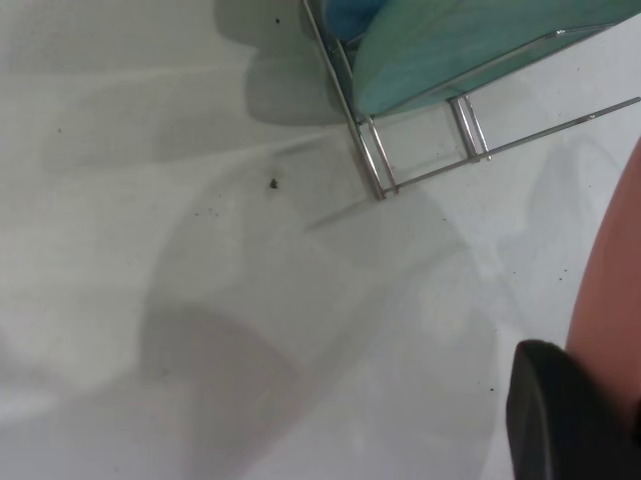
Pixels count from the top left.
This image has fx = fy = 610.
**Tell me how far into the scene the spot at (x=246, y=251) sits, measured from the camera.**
About 25.0 cm from the camera.

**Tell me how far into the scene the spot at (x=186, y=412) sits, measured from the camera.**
About 22.4 cm from the camera.

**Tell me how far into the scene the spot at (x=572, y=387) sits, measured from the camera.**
About 10.7 cm from the camera.

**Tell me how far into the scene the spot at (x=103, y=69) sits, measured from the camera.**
About 22.7 cm from the camera.

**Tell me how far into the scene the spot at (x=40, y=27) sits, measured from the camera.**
About 21.5 cm from the camera.

